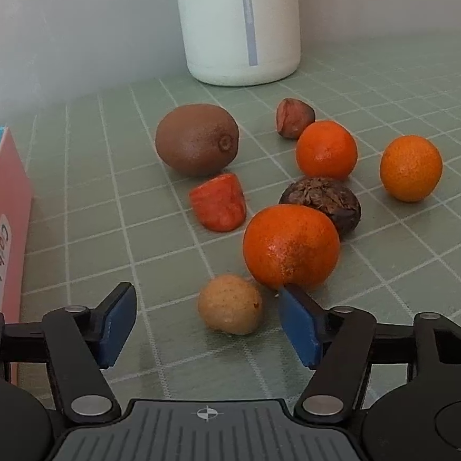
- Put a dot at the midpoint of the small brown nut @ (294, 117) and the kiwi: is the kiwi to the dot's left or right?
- left
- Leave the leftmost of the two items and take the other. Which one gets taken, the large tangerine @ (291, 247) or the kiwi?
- the large tangerine
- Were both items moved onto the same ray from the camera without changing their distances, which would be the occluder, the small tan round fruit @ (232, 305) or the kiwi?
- the small tan round fruit
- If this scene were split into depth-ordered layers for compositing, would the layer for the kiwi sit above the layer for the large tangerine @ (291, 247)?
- no
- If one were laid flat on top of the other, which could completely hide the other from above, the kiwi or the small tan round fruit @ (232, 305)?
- the kiwi
